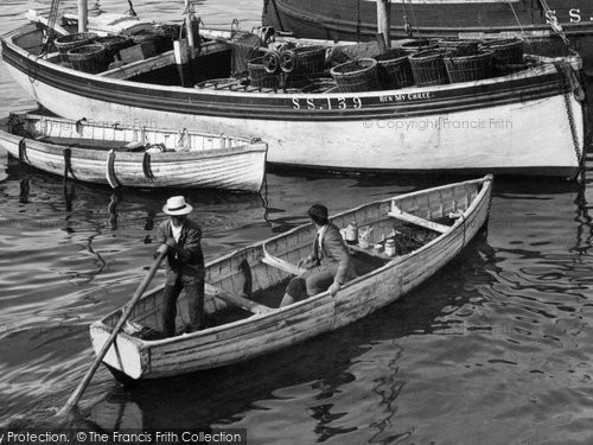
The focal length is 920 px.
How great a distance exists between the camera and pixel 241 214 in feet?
66.9

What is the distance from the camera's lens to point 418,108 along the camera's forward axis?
20.3m

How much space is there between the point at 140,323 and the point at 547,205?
9.91 meters

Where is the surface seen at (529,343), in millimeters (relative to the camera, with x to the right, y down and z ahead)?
(3602, 1870, 14278)

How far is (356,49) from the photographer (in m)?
23.9

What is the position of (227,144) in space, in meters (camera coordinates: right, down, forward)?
(-1.62, -1.83, 21.41)

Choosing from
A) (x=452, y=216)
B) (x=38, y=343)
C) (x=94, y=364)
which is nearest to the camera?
(x=94, y=364)

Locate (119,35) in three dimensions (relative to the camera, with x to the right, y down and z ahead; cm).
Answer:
(-540, -571, 2792)

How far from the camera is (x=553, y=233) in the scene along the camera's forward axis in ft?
60.2

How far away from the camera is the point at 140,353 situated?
40.6 feet

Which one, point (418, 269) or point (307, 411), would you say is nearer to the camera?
point (307, 411)

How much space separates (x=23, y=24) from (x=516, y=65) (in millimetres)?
27453

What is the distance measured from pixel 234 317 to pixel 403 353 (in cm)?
278

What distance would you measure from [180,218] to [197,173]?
7.79m

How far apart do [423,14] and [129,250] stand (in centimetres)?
1359

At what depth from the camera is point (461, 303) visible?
15.7 metres

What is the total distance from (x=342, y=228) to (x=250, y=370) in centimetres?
423

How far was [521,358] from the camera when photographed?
13.9 m

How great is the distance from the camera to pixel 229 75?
2653cm

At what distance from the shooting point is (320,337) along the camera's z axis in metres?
14.5

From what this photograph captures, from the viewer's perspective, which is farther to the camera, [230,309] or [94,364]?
[230,309]

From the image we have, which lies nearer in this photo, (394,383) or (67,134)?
(394,383)

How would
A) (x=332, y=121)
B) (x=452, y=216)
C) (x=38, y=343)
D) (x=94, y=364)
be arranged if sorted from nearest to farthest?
(x=94, y=364), (x=38, y=343), (x=452, y=216), (x=332, y=121)
